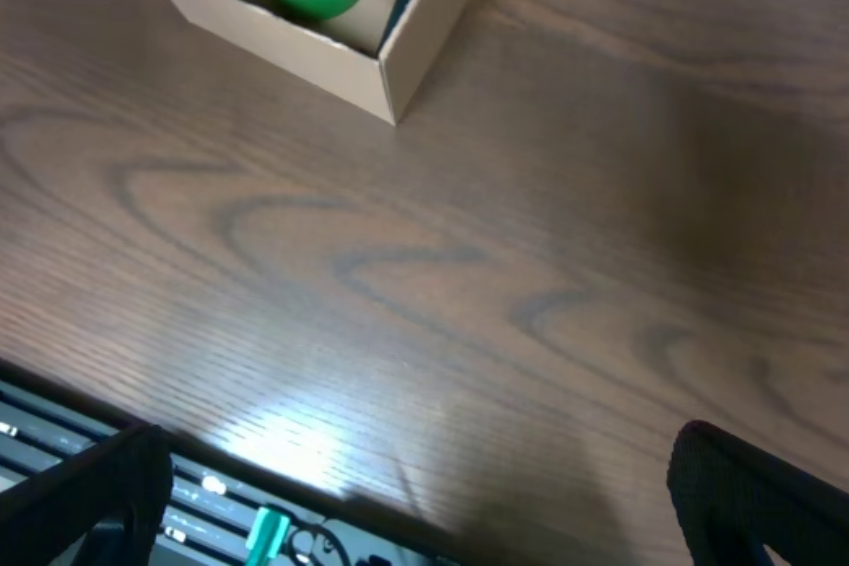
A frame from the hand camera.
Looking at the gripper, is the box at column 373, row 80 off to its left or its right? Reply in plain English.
The answer is left.
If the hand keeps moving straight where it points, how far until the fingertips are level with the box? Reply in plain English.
Roughly 289 millimetres ahead of the tips.
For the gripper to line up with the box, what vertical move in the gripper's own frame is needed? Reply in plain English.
42 millimetres up.
